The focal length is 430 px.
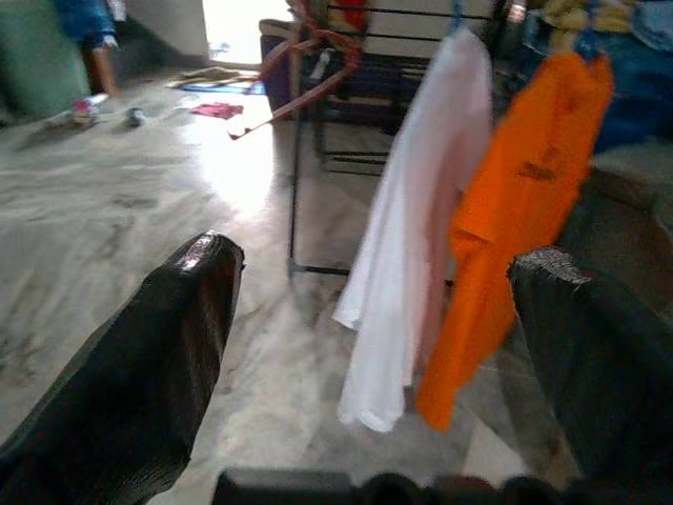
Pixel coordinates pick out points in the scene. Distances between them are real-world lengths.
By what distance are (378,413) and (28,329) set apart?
88.3 cm

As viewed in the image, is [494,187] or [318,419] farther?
[318,419]

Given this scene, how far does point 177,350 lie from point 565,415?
0.233 feet

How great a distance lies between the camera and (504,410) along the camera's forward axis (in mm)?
928

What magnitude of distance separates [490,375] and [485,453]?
7.71 inches

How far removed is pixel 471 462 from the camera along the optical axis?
2.751ft

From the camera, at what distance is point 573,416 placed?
0.079m

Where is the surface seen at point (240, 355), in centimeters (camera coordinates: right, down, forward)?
(-22.9, 24.9, 100.8)

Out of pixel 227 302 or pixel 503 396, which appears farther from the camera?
pixel 503 396

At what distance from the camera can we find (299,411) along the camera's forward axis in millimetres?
902

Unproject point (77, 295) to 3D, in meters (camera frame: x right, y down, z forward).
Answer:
(-0.693, 0.122, 1.137)

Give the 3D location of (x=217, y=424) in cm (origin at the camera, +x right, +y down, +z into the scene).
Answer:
(-24.6, 35.7, 87.3)

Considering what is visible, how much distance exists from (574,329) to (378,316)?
524mm

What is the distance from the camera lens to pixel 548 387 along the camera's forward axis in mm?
86

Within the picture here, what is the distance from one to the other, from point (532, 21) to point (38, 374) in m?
1.479

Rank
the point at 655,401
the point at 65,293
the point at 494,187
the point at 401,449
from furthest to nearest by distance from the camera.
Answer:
the point at 65,293 → the point at 401,449 → the point at 494,187 → the point at 655,401

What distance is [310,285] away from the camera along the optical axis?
121.1 centimetres

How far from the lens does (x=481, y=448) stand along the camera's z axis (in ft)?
2.822

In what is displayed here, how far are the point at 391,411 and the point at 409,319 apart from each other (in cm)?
18.9

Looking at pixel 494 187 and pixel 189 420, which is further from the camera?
pixel 494 187

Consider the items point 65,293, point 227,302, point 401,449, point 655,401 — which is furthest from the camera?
point 65,293

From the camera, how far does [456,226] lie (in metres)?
0.517

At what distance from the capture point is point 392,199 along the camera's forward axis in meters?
0.533
